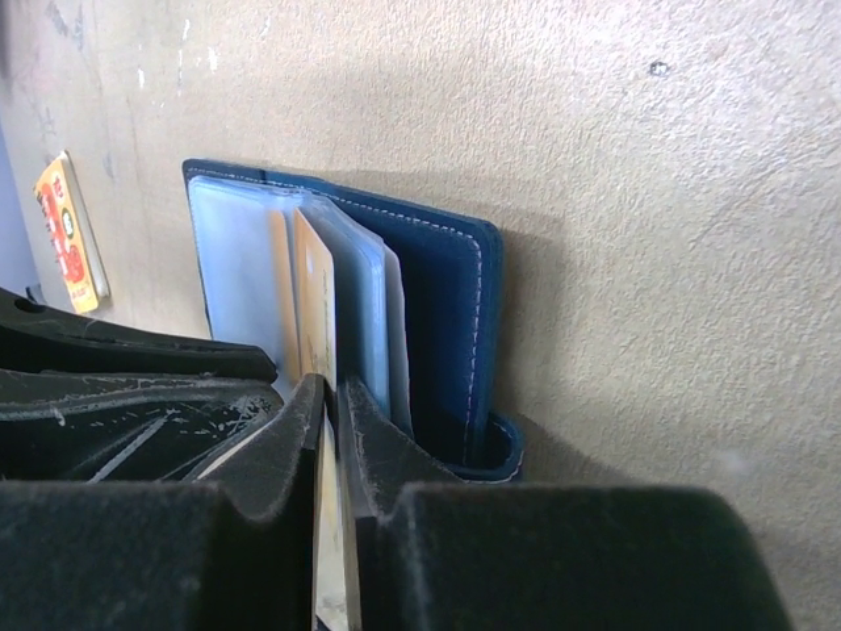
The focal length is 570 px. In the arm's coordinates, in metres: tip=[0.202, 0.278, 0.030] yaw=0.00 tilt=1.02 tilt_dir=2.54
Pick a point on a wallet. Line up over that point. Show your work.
Wallet: at (447, 246)
Going straight down, the gripper lands at: (393, 361)
Error right in the image ~ 0.029 m
Error up in the image ~ 0.041 m
Image right, in the arm's axes = (cos(yaw), sin(yaw)) = (cos(0.00), sin(0.00)) = (1.000, 0.000)
Image up, in the arm's axes = (-sin(yaw), cos(yaw)) = (0.000, 1.000)
Move = error right * image right + error up * image up = 0.029 * (1.000, 0.000) + 0.041 * (0.000, 1.000) = (0.029, 0.041) m
Goal = tip + move = (0.202, 0.278) + (0.029, 0.041) = (0.231, 0.319) m
Length of the move = sqrt(0.029**2 + 0.041**2) = 0.050 m
Already lined up (within 0.02 m)? 0.050 >= 0.02, so no
